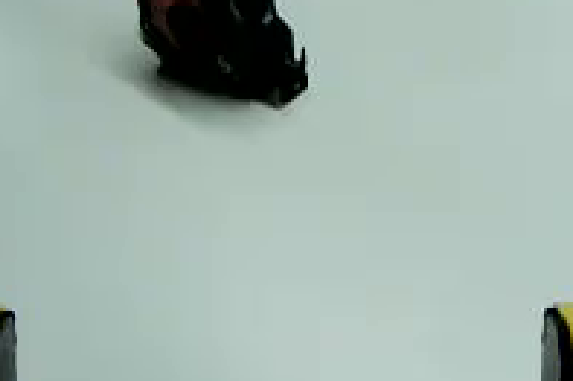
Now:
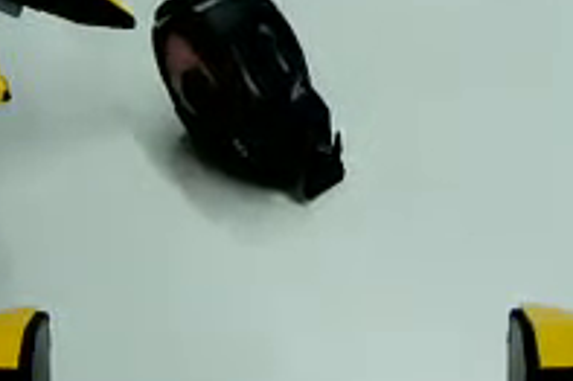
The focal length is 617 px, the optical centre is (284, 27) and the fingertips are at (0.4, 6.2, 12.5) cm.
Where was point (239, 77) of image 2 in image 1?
[226, 4]
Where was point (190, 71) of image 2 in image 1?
[176, 5]
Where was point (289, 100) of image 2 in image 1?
[262, 24]
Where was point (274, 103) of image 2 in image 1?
[252, 26]
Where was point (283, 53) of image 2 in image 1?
out of view
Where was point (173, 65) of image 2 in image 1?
[157, 3]
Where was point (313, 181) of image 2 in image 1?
[286, 89]
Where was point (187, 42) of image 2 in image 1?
out of view
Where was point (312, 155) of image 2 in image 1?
[282, 69]
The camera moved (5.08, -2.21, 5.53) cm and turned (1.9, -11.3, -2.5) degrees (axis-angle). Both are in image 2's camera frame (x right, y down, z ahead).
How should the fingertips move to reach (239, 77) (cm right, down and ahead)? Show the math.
In image 1: (226, 4)
Lens distortion: small
With the camera's turn undone = (226, 4) rotated by (-1.9, 11.3, 2.5) degrees = (349, 25)
Parallax in x = 349 - 239 = 110 px
Pixels from centre = 349 - 284 = 65 px
Depth = (focal length × move right - pixels from centre × move ahead) / parallax = (617 × 5.08 - 65 × 5.53) / 110 = (3134.36 - 359.45) / 110 = 2774.91 / 110 = 25.2 cm
Right of the camera = (x - centre x) × depth / focal length = (239 - 284) × 25.2 / 617 = -1.8 cm
Down from the camera = (y - centre y) × depth / focal length = (77 - 27) × 25.2 / 617 = 2.0 cm
From the fingertips = (right, down, depth) - fingertips = (-1.8, 2.0, 25.2) - (0.4, 6.2, 12.5) = (-2.2, -4.2, 12.7) cm
Would the fingertips close on that exact spot? no
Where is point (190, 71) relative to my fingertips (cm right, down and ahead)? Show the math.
In image 1: (176, 5)
Lens distortion: small
With the camera's turn undone = (176, 5) rotated by (-1.9, 11.3, 2.5) degrees = (299, 24)
Parallax in x = 299 - 190 = 109 px
Pixels from centre = 299 - 284 = 15 px
Depth = (focal length × move right - pixels from centre × move ahead) / parallax = (617 × 5.08 - 15 × 5.53) / 109 = (3134.36 - 82.95) / 109 = 3051.41 / 109 = 28.0 cm
Right of the camera = (x - centre x) × depth / focal length = (190 - 284) × 28.0 / 617 = -4.3 cm
Down from the camera = (y - centre y) × depth / focal length = (71 - 27) × 28.0 / 617 = 2.0 cm
From the fingertips = (right, down, depth) - fingertips = (-4.3, 2.0, 28.0) - (0.4, 6.2, 12.5) = (-4.7, -4.2, 15.5) cm
Would the fingertips close on that exact spot? no
